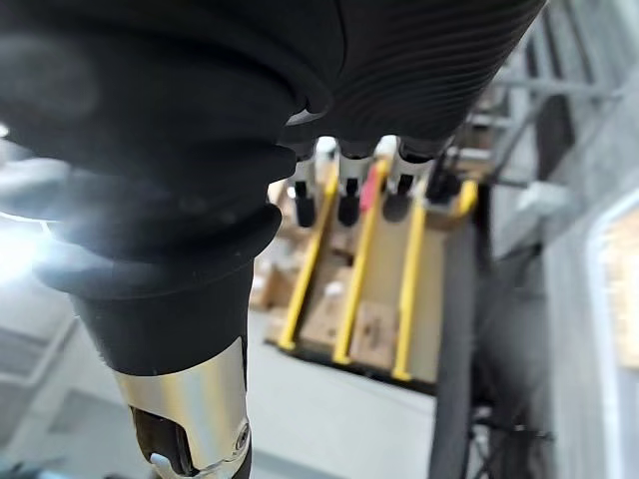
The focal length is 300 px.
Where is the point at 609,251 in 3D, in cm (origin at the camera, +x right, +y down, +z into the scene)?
(34.6, 0.0, 34.6)

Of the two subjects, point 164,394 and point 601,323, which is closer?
point 164,394

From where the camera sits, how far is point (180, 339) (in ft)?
0.228

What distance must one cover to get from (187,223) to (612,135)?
136.9cm

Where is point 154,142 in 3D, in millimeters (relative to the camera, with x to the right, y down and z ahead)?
(-24, -17, 47)

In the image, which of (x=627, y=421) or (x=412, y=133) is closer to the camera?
(x=412, y=133)

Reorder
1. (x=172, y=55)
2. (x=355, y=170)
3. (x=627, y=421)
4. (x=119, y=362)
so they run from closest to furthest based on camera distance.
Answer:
(x=172, y=55) < (x=119, y=362) < (x=355, y=170) < (x=627, y=421)

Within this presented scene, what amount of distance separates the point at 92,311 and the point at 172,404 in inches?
1.24

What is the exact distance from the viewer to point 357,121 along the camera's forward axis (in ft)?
0.261

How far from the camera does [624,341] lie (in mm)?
309

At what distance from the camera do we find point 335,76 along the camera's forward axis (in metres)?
0.062

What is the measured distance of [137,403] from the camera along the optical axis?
2.99 inches

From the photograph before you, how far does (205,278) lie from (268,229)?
1.7 centimetres

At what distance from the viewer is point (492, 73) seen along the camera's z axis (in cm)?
6.5

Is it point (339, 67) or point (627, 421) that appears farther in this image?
point (627, 421)

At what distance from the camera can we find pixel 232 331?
7.9cm

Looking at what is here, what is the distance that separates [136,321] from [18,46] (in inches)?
1.93

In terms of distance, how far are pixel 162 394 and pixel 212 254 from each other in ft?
0.135

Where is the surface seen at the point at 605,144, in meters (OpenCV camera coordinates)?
(0.958, -0.350, 0.967)

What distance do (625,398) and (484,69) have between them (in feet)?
1.350

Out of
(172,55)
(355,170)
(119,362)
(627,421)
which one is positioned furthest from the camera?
(627,421)

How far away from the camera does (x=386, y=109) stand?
0.075 meters

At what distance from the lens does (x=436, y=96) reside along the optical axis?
0.070 m
